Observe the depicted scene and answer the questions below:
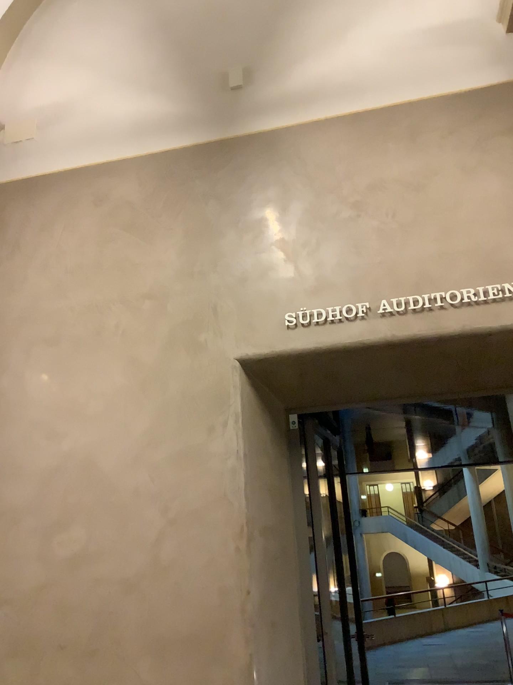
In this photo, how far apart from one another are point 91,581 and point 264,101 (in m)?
3.02

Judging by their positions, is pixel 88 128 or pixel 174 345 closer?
pixel 174 345

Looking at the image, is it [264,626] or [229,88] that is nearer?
[264,626]

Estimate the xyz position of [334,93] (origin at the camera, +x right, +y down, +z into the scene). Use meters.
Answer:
(0.50, -1.52, 3.59)

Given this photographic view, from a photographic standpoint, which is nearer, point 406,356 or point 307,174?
point 406,356

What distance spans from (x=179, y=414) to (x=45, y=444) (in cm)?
81

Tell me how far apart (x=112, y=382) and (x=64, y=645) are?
1358 millimetres

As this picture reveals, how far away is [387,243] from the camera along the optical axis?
3.18 meters

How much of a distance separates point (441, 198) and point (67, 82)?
9.20ft

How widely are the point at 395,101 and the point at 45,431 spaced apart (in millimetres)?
2862

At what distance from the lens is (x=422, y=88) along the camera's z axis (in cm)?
345

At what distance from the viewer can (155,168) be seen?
147 inches

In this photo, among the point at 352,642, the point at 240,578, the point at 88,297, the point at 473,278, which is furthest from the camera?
the point at 352,642

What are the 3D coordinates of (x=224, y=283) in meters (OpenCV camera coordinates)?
(-0.18, -0.30, 3.33)

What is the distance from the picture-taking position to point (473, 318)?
9.59 ft

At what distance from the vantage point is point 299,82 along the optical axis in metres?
3.68

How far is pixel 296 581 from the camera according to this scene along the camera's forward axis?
3.26 metres

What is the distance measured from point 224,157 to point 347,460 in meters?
2.72

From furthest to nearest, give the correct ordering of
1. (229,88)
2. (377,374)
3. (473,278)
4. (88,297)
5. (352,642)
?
(352,642), (229,88), (88,297), (377,374), (473,278)

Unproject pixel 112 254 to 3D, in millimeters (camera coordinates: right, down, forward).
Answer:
(-899, -508, 3570)

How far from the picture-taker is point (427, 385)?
3314 mm

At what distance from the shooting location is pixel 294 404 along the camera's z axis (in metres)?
3.53

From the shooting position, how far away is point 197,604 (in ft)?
9.11
